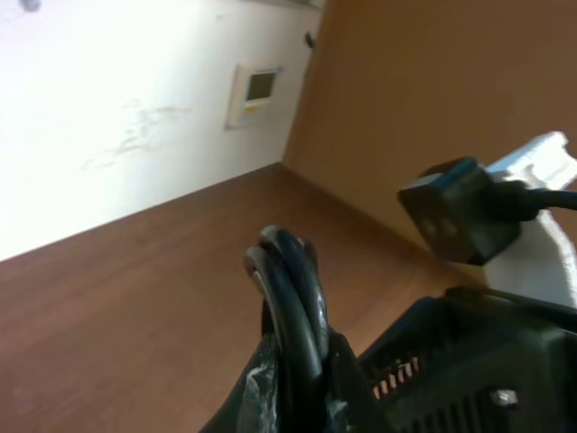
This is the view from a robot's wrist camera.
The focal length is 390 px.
<question>Checking: how far is the spot at (11,279) from my camera right now? Use meters.</question>
<answer>Roughly 0.537 m.</answer>
<question>How much distance separates the camera from the spot at (204,265)? Use meters.</question>
<answer>Roughly 0.650 m.</answer>
<question>Would you say the spot at (361,54) is behind the spot at (186,95), depth-wise, from the camera's view?</question>
<answer>Yep.</answer>
<question>Taking depth into account, what's the distance between the spot at (361,54) and the spot at (565,201)? Use meters.</question>
<answer>Roughly 0.759 m.</answer>
<question>What's the distance from my viewpoint to the spot at (394,256)? Use meters.</question>
<answer>Roughly 0.807 m.</answer>
<question>Give me the depth of the spot at (454,369). Use meters.</question>
<answer>Roughly 0.131 m.</answer>
